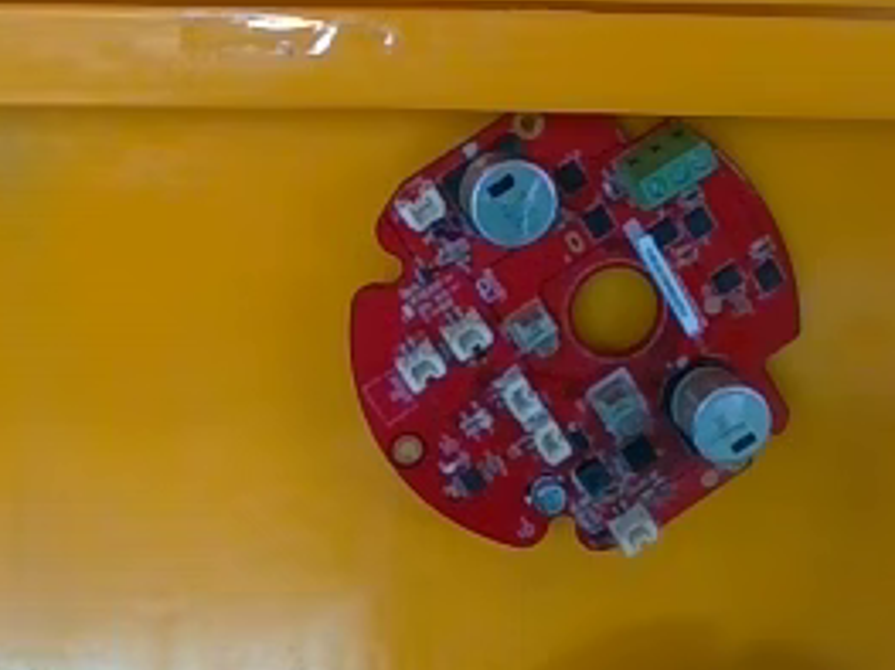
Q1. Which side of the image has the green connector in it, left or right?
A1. right

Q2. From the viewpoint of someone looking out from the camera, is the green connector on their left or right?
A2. right

